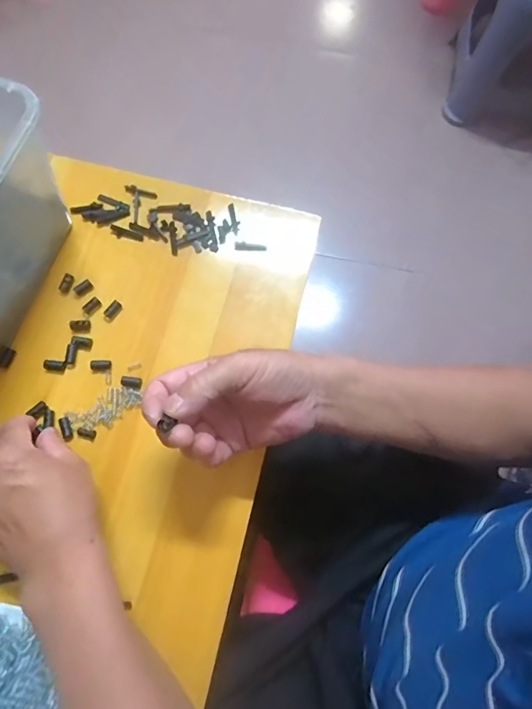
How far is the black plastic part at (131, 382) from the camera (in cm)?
41.1
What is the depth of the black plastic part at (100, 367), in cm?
41.5
